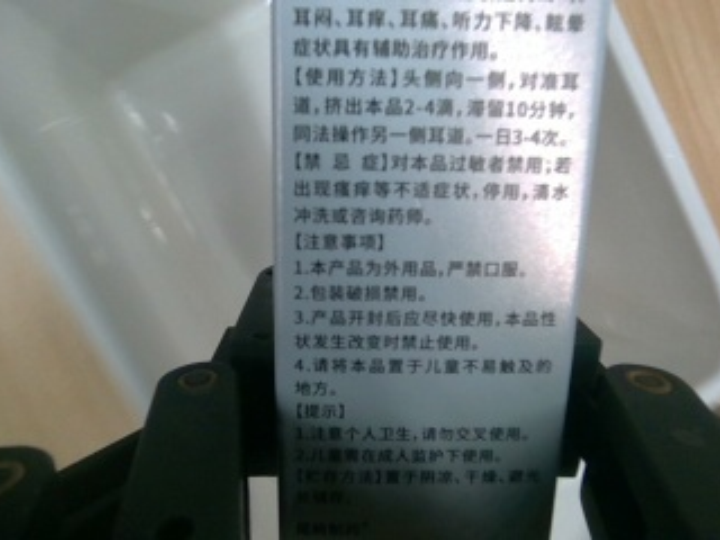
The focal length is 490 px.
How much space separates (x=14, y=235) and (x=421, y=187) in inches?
10.35

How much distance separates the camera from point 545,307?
0.235ft

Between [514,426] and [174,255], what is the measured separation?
0.742 ft

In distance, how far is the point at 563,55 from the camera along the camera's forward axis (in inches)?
2.60

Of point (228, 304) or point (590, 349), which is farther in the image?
point (228, 304)

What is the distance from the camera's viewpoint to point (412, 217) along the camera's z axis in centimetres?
6.9

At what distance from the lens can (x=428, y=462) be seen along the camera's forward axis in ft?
0.24

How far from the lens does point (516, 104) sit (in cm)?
6.7

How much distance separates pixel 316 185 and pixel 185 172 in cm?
21.4

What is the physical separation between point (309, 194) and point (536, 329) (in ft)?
0.13

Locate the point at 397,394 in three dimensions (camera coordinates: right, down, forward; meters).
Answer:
(0.005, 0.018, 0.073)

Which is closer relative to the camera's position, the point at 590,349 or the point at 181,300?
the point at 590,349

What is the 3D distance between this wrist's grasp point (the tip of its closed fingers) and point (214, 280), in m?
0.17

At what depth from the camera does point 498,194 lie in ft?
0.23

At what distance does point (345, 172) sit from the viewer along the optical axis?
0.07m

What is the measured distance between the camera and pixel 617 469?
0.219ft

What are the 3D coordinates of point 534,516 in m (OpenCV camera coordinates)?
(0.027, 0.039, 0.077)

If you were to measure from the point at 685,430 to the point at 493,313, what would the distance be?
2.8cm

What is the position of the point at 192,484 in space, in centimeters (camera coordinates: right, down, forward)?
(-1.9, 2.4, 5.3)

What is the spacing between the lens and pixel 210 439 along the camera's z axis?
6.1cm

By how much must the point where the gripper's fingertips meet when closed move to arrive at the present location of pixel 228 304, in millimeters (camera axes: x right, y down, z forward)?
(-78, 13, 153)

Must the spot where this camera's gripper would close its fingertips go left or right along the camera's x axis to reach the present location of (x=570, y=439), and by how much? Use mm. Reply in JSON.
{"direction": "right", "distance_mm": 28}

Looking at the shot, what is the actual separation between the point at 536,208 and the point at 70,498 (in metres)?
0.07

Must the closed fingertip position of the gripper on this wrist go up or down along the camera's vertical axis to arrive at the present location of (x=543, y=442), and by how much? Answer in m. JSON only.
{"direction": "down", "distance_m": 0.020}
